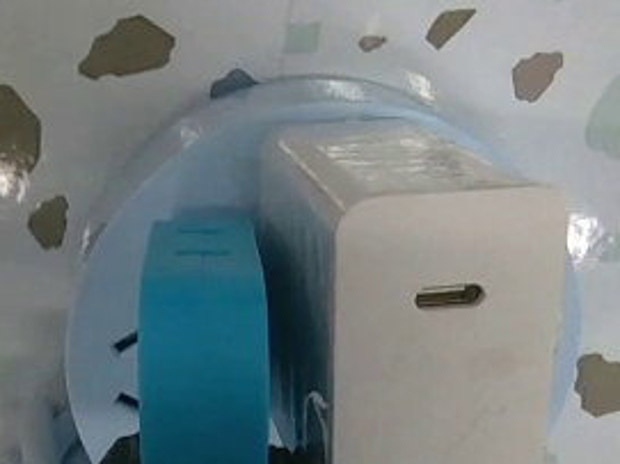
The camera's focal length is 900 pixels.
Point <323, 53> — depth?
~7.3 inches
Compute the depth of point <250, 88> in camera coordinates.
~7.3 inches
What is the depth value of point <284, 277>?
~5.3 inches
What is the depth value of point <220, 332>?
~4.3 inches
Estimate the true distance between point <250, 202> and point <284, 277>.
~1.1 inches
